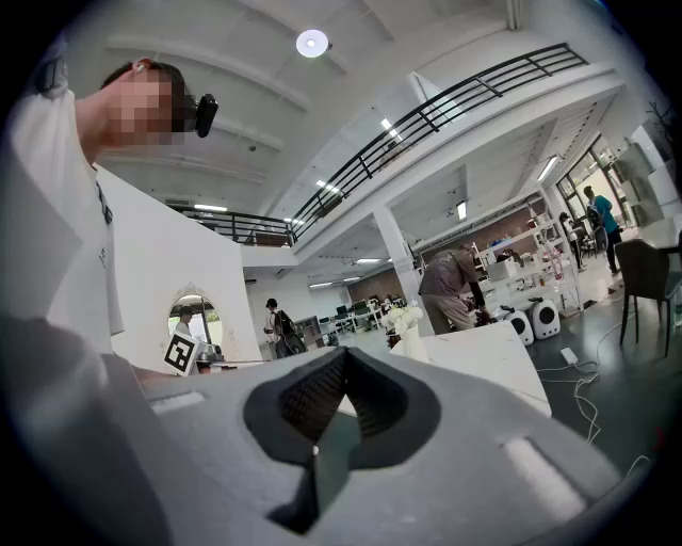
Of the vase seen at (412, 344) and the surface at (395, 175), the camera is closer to the vase seen at (412, 344).
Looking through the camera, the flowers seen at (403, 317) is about 0.52 m away.
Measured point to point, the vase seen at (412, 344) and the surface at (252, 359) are 1.44 m apart.
